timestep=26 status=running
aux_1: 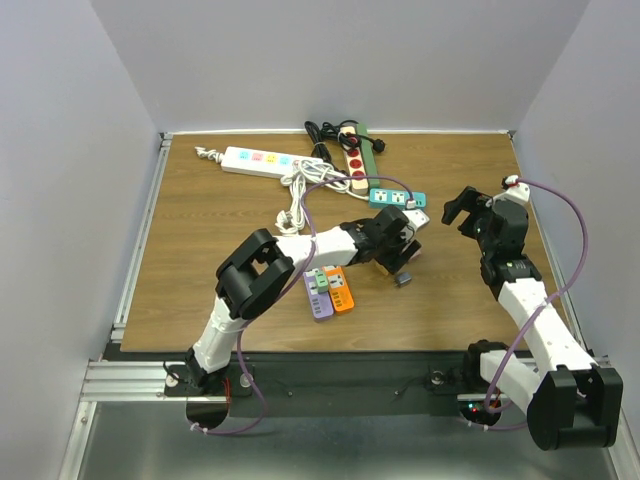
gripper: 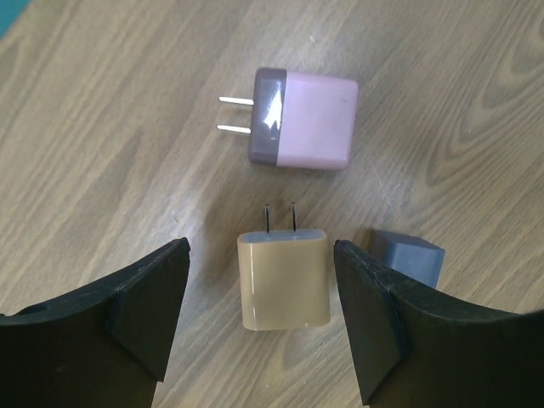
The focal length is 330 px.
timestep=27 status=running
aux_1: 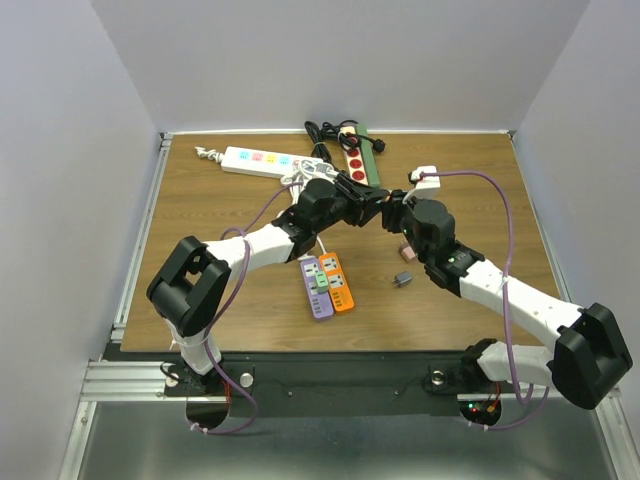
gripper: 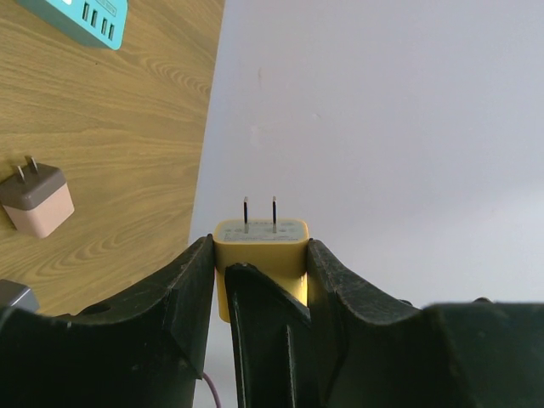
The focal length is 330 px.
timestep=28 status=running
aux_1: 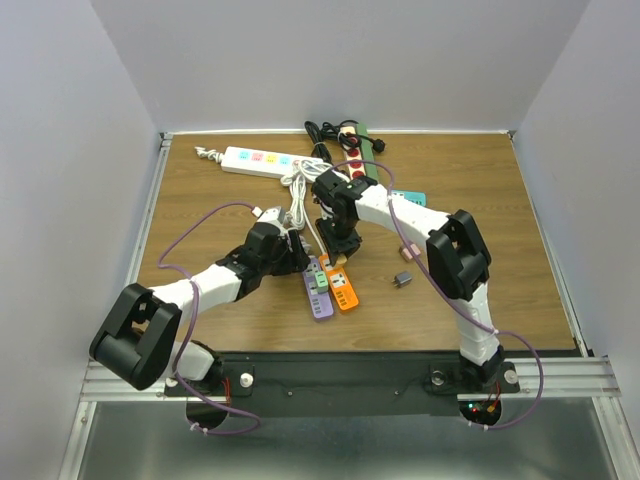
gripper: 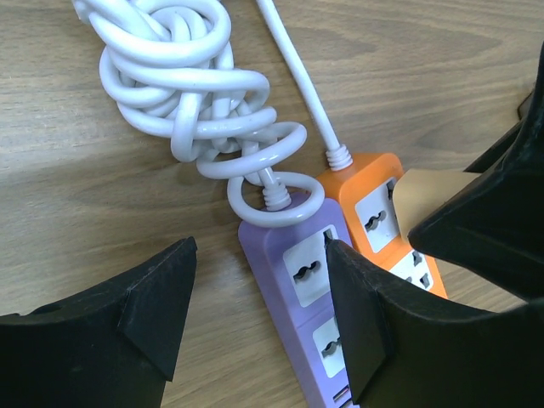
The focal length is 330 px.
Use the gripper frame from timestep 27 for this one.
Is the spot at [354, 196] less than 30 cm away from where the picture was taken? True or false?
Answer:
False.
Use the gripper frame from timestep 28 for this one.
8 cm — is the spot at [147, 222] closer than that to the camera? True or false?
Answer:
False.
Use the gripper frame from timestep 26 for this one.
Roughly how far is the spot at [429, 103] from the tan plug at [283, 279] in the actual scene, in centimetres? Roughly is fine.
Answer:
11
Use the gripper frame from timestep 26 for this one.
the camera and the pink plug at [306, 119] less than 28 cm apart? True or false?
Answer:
True.
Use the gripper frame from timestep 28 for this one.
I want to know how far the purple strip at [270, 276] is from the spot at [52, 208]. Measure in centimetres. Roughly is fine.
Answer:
10
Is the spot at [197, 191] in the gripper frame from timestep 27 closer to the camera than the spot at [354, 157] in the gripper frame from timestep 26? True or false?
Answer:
False.
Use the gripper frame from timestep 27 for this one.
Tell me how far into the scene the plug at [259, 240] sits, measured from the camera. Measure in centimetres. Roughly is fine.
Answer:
14
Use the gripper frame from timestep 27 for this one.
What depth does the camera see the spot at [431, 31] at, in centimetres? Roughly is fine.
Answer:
57
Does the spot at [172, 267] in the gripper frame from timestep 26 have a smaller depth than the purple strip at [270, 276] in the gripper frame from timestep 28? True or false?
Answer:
True.
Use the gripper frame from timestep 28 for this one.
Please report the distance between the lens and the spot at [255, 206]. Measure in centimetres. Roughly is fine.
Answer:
19
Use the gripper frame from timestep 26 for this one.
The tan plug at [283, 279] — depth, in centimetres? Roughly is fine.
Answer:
15
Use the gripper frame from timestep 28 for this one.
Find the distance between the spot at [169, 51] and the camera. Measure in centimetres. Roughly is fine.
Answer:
11
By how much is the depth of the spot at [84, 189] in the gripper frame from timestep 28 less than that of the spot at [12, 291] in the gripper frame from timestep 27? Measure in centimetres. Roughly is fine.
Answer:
10
